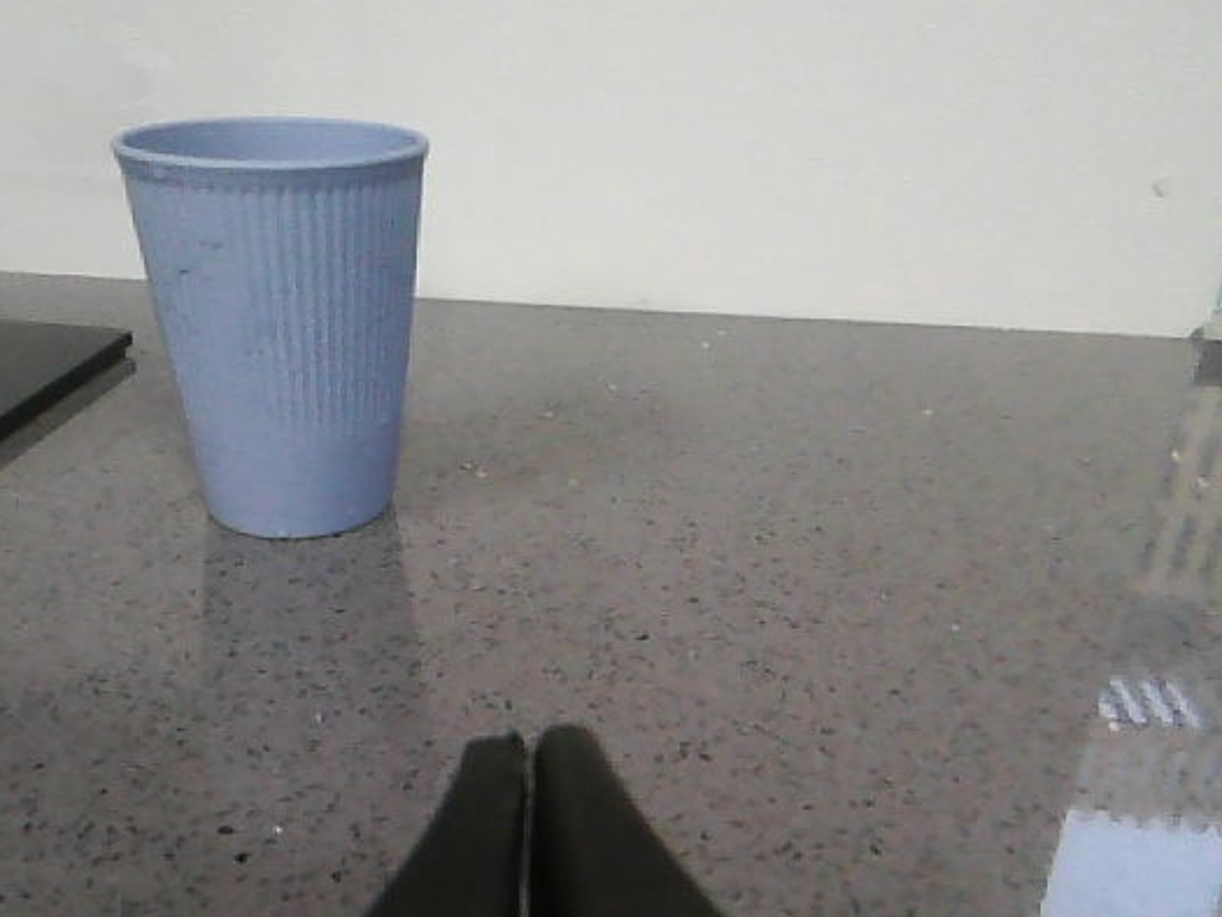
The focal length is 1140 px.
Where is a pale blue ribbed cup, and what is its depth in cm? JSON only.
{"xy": [275, 226], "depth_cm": 27.1}
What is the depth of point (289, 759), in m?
0.241
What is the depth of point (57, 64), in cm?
53.8
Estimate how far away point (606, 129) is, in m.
0.523
